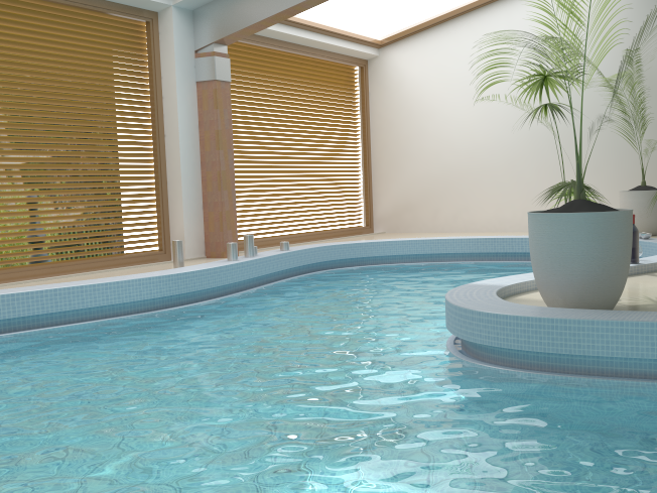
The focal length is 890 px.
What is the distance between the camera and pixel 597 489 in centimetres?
312

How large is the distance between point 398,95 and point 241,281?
21.6ft

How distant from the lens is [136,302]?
836 centimetres

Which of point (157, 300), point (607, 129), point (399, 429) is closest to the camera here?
point (399, 429)

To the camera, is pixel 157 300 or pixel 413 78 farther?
pixel 413 78

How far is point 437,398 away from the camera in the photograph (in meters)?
4.57

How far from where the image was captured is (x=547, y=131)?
46.1 ft

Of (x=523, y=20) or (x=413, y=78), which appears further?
(x=413, y=78)

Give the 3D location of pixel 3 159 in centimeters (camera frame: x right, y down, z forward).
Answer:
(-331, -88, 940)

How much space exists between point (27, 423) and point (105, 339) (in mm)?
2512

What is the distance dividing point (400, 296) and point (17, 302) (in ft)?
11.5

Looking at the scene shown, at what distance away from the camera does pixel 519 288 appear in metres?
6.66

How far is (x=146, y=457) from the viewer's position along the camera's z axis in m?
3.81

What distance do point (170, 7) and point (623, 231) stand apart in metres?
7.19

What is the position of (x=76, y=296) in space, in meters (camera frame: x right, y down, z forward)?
(-2.15, 0.43, 7.81)

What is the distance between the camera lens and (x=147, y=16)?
35.6 feet

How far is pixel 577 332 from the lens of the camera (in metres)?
4.86

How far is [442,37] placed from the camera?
14.8 meters

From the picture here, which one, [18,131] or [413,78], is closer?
[18,131]

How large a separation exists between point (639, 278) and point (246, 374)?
3.64 meters

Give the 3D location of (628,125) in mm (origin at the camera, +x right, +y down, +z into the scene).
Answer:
(4360, -1762, 12779)

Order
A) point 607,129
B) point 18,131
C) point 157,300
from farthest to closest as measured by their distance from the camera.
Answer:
1. point 607,129
2. point 18,131
3. point 157,300

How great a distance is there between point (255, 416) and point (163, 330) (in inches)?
121
